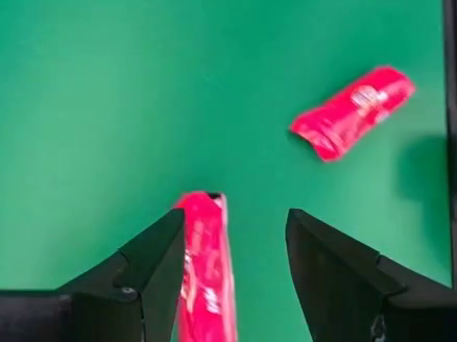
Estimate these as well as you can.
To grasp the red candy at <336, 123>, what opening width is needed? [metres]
around 0.030 metres

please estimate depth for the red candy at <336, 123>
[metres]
around 0.202 metres

